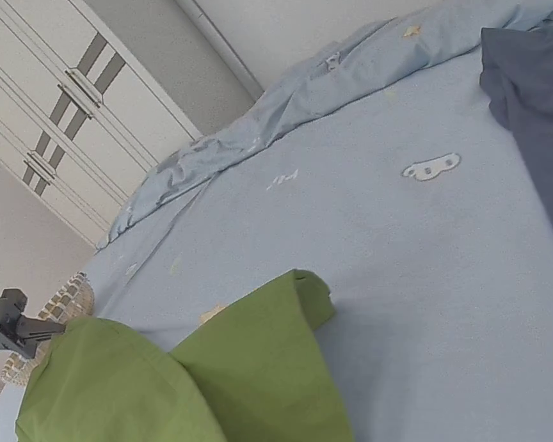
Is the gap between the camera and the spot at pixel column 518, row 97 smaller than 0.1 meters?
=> No
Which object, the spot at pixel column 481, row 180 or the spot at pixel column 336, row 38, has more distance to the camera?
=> It's the spot at pixel column 336, row 38.
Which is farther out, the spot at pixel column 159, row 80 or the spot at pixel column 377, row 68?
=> The spot at pixel column 159, row 80, I'd say.
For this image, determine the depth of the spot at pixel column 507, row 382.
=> That's 0.107 meters.
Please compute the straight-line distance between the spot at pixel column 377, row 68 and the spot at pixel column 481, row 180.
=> Roughly 0.416 meters.
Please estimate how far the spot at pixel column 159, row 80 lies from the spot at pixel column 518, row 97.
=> The distance is about 1.404 meters.
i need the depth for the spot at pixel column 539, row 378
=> Somewhere near 0.099 meters.
